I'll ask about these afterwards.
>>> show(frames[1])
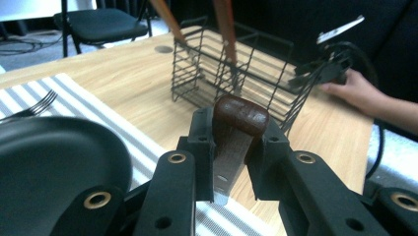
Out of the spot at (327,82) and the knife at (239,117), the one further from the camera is the spot at (327,82).
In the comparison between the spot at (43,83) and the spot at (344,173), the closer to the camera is the spot at (344,173).
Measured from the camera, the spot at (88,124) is 29.2 centimeters away.
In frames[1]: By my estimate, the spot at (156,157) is 30.0 centimeters from the camera.
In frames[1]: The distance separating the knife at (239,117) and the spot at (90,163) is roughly 24.9 centimeters.
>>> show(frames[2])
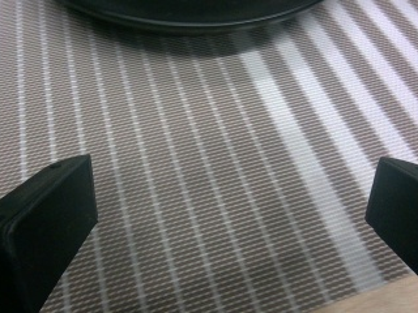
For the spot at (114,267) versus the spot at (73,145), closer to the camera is the spot at (114,267).
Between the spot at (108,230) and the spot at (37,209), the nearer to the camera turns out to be the spot at (37,209).
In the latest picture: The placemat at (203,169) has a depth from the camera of 12.5 centimeters.
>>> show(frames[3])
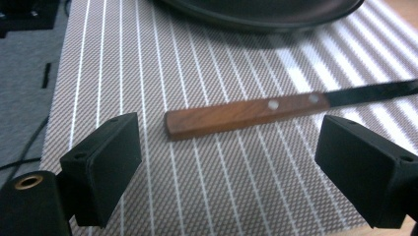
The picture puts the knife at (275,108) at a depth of 13.1 centimeters.
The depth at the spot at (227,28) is 17.6 centimeters.
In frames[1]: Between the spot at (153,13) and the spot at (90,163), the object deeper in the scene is the spot at (153,13).
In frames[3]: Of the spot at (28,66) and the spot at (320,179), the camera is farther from the spot at (28,66).
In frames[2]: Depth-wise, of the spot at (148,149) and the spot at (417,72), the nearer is the spot at (148,149).
